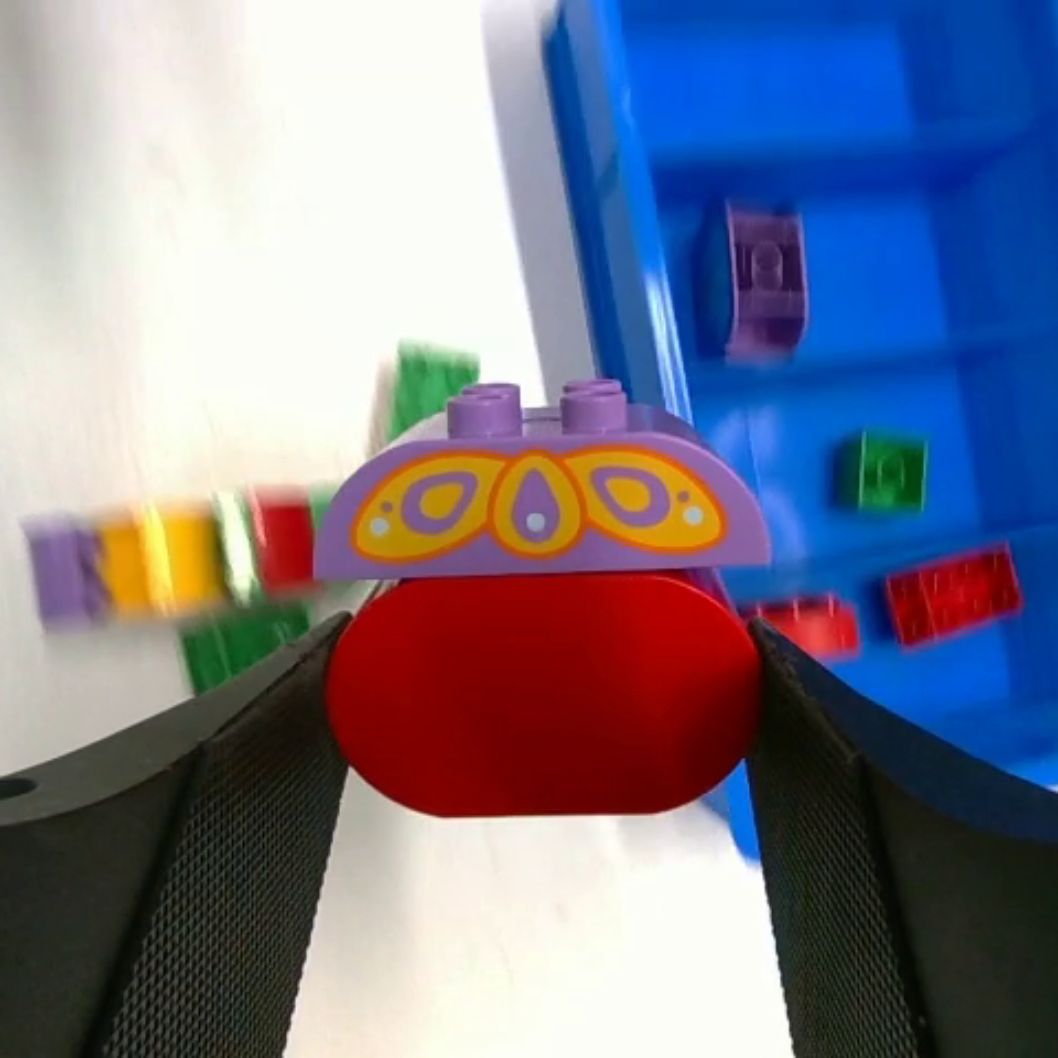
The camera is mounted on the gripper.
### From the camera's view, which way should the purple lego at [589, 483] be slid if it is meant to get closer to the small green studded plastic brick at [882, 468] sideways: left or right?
right

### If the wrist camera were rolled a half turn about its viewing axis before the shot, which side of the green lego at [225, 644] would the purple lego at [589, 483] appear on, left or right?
left

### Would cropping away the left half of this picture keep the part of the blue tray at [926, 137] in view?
yes

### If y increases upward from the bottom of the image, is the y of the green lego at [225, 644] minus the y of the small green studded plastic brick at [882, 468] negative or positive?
negative

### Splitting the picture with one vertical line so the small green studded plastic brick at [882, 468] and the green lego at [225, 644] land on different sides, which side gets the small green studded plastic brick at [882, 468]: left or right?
right

